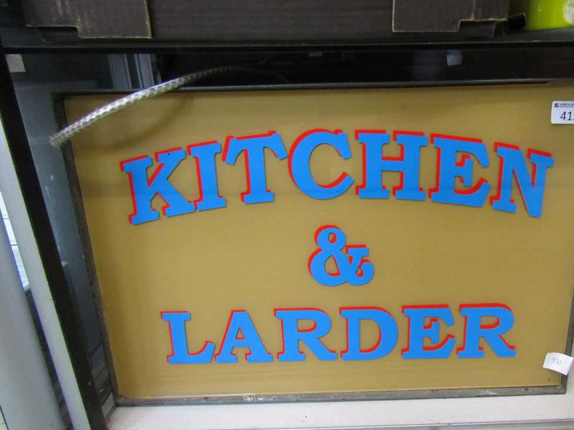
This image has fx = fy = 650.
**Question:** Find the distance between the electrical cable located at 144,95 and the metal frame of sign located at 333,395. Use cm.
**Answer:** I'd say 45.9 centimeters.

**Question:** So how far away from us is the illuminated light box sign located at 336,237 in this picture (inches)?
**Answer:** About 32.2 inches from the camera.

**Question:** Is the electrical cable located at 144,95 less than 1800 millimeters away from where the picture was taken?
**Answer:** yes

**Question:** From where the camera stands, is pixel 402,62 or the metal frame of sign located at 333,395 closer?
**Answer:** Looks like the metal frame of sign located at 333,395.

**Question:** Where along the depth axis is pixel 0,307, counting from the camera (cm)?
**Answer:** 74.8 centimeters.

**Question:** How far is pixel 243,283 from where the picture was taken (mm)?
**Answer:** Approximately 839 millimeters.

